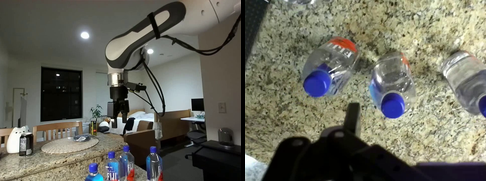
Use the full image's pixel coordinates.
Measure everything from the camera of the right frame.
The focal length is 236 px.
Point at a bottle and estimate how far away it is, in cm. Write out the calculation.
Pixel: (338, 59)
Edge pixels: (310, 54), (348, 80)
Size in the image = √((348 - 310)² + (80 - 54)²) = 46 px
Physical size ≈ 6.4 cm
Distance from the camera = focal length × physical size / size in the image = 236 × 6.4 / 46 = 32.8 cm
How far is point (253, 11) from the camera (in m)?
1.284
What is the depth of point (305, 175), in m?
0.103
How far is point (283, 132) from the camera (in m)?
0.504
